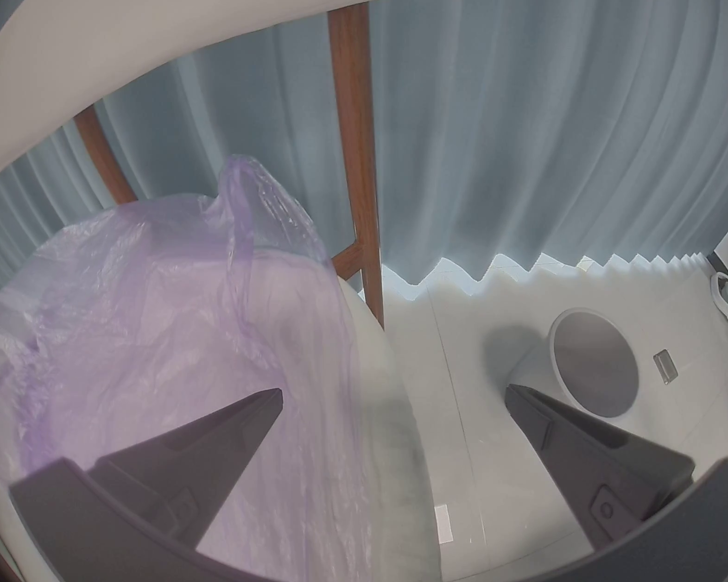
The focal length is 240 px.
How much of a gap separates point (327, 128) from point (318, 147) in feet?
0.12

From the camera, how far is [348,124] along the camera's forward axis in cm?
14.3

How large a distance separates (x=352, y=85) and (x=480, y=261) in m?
0.56

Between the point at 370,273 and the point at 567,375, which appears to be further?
the point at 567,375

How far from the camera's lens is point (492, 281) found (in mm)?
744

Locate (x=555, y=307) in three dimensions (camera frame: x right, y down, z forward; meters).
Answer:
(0.642, 0.068, 0.660)

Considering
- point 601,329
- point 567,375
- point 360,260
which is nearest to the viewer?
point 360,260

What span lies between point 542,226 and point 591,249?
14.62 inches

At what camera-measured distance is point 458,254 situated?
0.64m

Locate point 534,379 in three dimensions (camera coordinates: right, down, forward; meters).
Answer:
(0.310, 0.171, 0.365)

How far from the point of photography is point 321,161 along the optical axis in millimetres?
367

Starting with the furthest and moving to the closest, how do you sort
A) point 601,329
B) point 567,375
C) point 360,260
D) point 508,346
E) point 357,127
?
1. point 508,346
2. point 567,375
3. point 601,329
4. point 360,260
5. point 357,127

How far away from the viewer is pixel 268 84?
27.5 cm

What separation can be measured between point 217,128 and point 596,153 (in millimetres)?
761

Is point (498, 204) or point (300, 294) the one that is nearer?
point (300, 294)

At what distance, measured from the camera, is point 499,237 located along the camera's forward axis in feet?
1.67

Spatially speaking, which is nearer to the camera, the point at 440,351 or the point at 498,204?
the point at 498,204

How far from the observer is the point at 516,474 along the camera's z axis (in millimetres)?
393

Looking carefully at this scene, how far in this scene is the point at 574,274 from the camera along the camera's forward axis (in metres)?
0.75

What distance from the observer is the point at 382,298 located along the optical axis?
324 millimetres

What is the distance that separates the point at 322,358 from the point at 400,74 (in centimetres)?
42.0

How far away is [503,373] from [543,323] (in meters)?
0.25

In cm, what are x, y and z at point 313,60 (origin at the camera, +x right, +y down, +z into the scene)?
(-8.0, -31.9, 24.6)
